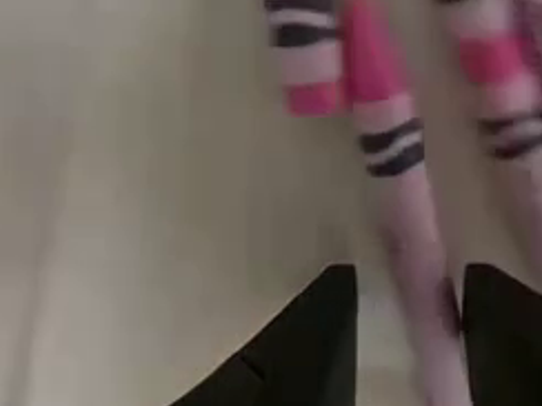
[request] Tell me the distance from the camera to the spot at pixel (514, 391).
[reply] 8.3 cm, roughly.
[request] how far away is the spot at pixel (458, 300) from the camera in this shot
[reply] About 11.1 cm.
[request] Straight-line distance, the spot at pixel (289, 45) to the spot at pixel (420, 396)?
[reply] Approximately 6.3 cm.
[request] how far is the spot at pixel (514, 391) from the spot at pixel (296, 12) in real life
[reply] Roughly 5.4 cm in a straight line.
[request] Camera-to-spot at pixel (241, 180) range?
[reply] The spot at pixel (241, 180) sits about 10.4 cm away.
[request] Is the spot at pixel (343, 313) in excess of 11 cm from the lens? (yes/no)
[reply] No
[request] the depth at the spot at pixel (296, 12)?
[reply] About 9.3 cm.
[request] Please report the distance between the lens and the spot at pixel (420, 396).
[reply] Depth: 12.0 cm.
